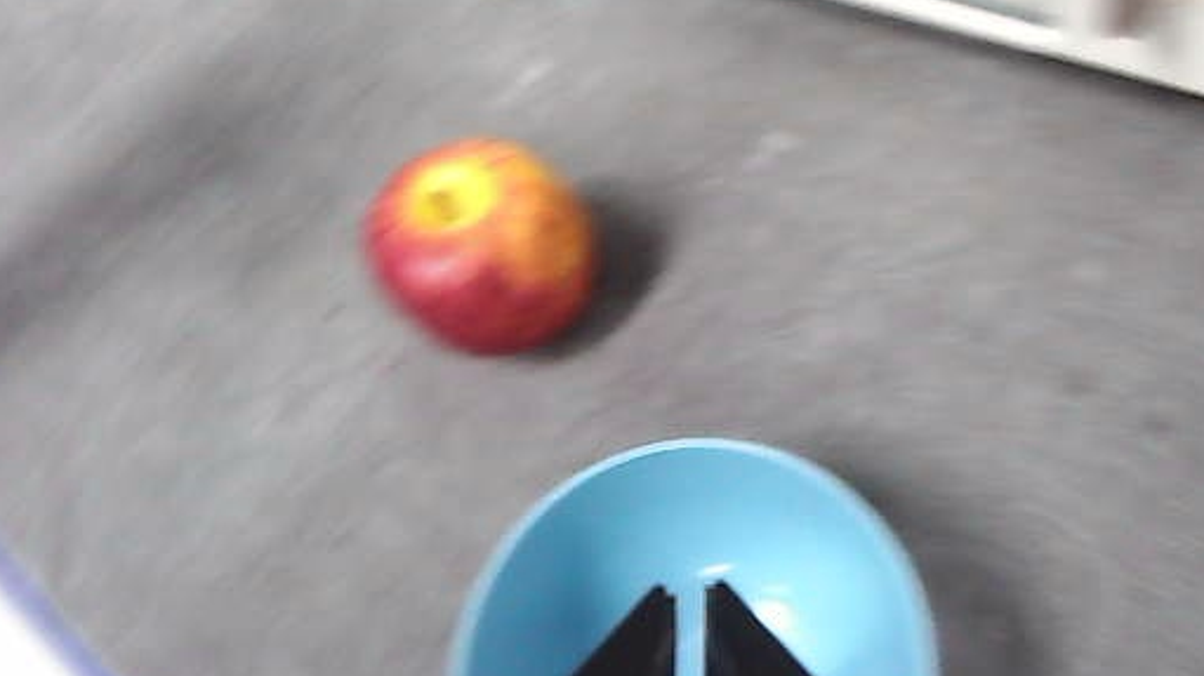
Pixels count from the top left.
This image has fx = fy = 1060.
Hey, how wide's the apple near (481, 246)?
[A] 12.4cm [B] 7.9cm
[B] 7.9cm

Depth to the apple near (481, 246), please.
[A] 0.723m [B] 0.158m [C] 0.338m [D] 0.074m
[C] 0.338m

